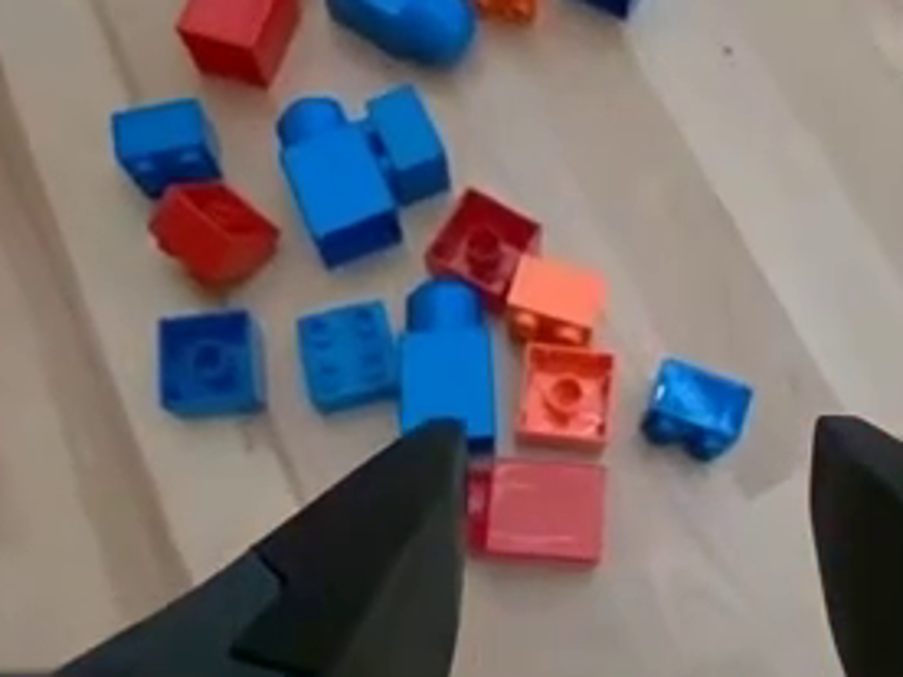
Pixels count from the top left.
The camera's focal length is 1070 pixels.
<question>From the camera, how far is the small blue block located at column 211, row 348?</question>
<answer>About 36.9 centimetres</answer>
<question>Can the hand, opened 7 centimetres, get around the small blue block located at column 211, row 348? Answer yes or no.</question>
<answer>Yes</answer>
